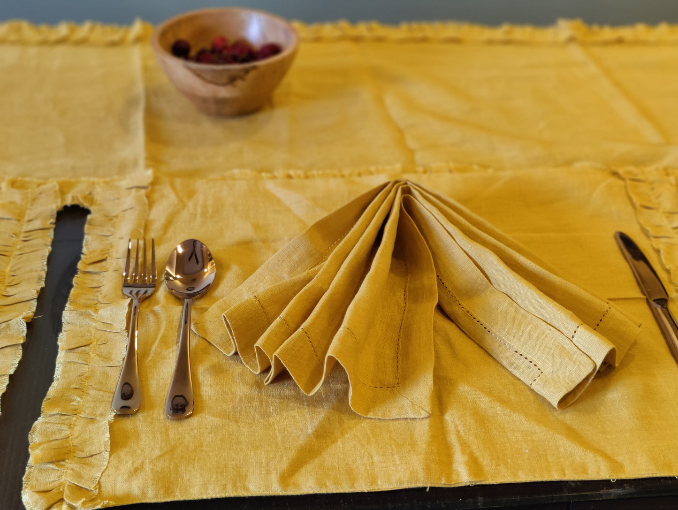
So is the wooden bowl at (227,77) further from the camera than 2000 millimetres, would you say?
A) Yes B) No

B

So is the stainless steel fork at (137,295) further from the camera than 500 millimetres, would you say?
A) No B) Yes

B

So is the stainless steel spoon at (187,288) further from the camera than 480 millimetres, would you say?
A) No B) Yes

B

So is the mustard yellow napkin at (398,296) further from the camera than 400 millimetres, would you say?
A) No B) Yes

B

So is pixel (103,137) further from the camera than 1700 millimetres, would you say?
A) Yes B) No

B

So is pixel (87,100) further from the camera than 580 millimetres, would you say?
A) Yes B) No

A

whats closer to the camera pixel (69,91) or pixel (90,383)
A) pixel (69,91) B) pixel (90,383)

B

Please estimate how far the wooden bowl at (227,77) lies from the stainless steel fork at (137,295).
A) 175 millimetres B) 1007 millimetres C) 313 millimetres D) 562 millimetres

C

